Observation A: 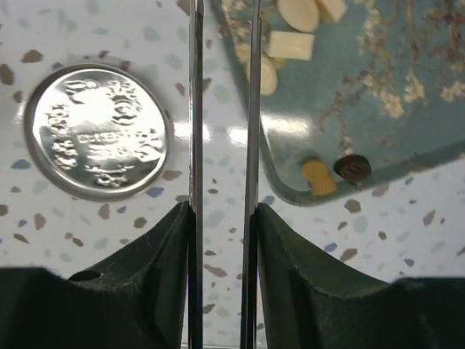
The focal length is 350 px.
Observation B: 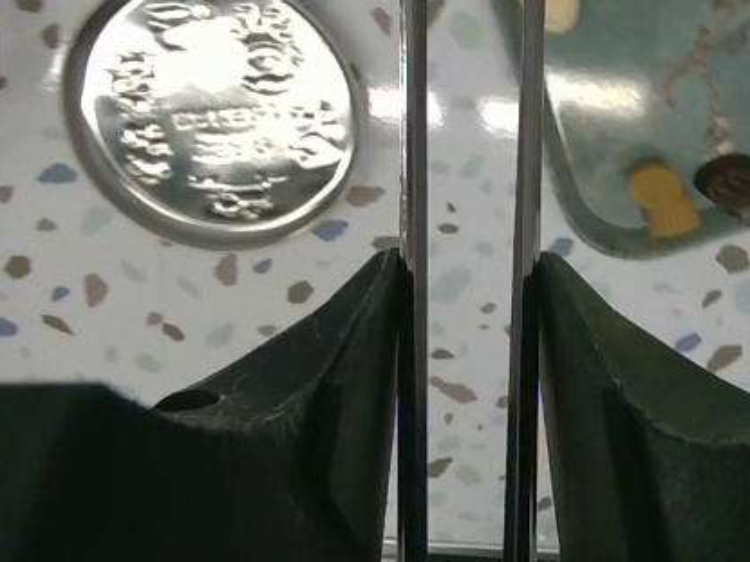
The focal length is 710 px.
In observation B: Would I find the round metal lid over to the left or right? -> Left.
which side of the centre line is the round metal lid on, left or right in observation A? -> Left.
